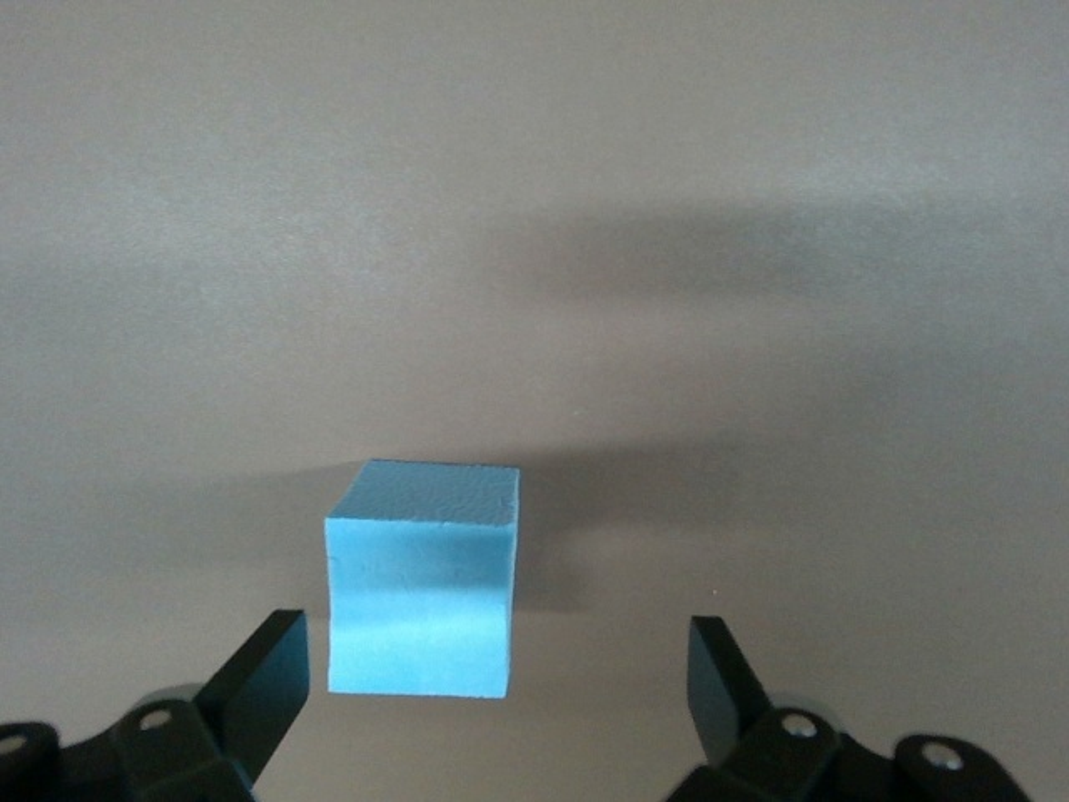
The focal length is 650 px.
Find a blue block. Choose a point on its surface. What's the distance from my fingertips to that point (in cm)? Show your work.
Where the fingertips would meet: pixel (499, 653), depth ≈ 16.4 cm
Blue block: pixel (418, 587), depth ≈ 19.7 cm
Ahead = object depth - fingertip depth = 19.7 - 16.4 = 3.3 cm
Right of the fingertips ≈ -2.7 cm
Down from the fingertips ≈ -0.8 cm
Straight-line distance = sqrt(ahead^2 + right^2 + down^2) = sqrt(3.3^2 + (-2.7)^2 + (-0.8)^2) = 4.3 cm
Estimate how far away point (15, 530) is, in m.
0.250
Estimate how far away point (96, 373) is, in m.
0.236
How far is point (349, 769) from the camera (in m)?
0.278
